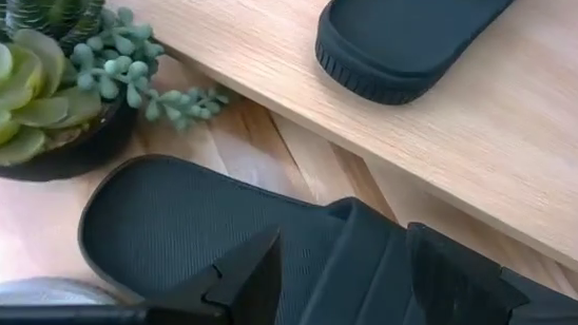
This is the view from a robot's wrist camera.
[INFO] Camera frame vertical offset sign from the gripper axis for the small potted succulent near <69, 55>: Up
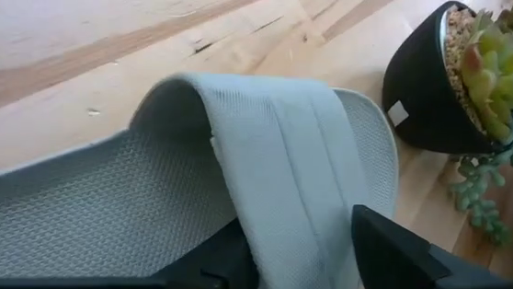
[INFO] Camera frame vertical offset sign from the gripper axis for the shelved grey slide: Up
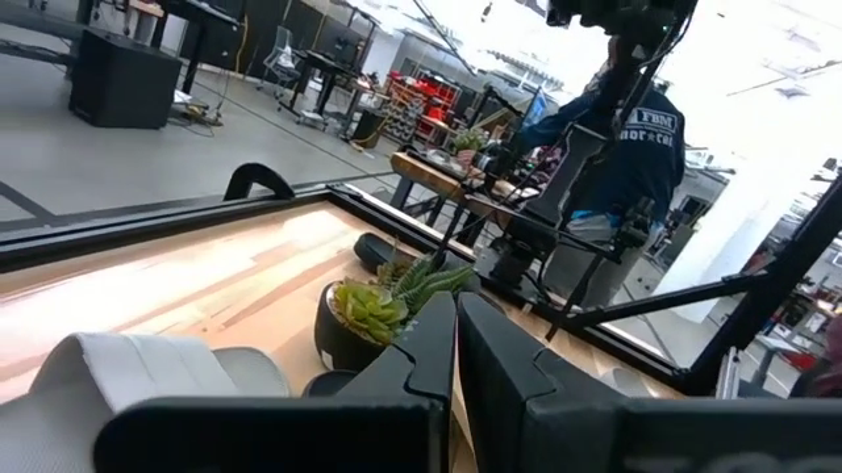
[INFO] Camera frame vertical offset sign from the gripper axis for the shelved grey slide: Down
